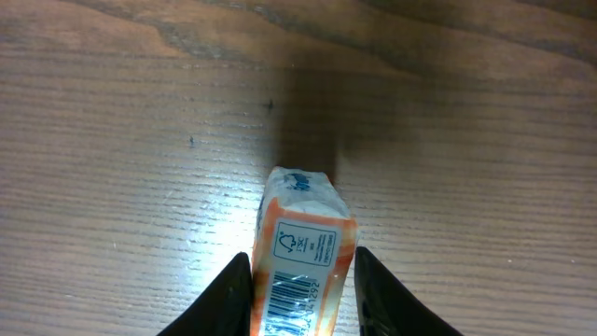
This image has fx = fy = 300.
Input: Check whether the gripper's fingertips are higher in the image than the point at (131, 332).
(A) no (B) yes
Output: (B) yes
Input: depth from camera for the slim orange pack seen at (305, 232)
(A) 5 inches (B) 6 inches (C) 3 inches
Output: (C) 3 inches
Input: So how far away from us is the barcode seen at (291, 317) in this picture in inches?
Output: 3 inches.
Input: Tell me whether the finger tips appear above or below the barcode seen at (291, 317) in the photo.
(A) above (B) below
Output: (A) above
